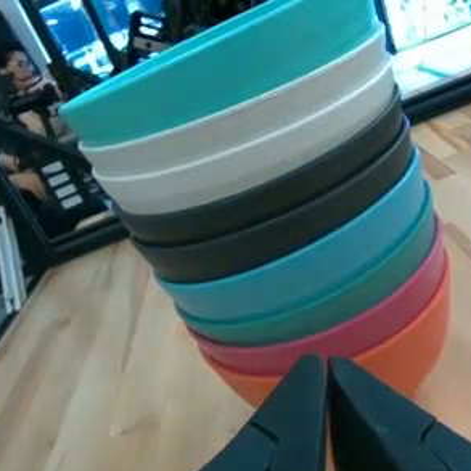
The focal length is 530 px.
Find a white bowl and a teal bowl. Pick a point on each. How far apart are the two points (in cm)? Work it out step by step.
White bowl: at (237, 126), depth ≈ 17.1 cm
Teal bowl: at (286, 37), depth ≈ 16.4 cm
Gap across the image ≈ 3.0 cm
Depth gap = 17.1 − 16.4 = 0.7 cm
Straight-line distance = √(gap across the image² + depth gap²) = √(3.0² + 0.7²) = 3.1 cm
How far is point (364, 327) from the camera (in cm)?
21.7
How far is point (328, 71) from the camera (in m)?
0.173
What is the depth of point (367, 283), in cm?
21.1
